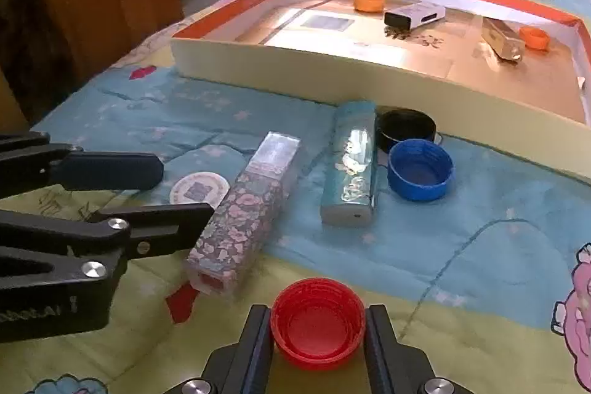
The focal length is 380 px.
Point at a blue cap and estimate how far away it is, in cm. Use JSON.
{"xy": [418, 169], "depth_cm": 17.4}
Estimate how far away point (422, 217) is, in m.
0.162
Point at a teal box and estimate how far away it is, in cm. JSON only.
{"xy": [351, 170], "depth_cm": 17.0}
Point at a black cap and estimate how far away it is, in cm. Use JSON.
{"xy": [405, 127], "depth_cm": 18.9}
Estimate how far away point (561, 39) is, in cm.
28.9
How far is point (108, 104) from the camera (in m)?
0.243
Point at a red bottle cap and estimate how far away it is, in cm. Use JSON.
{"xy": [317, 330], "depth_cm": 12.0}
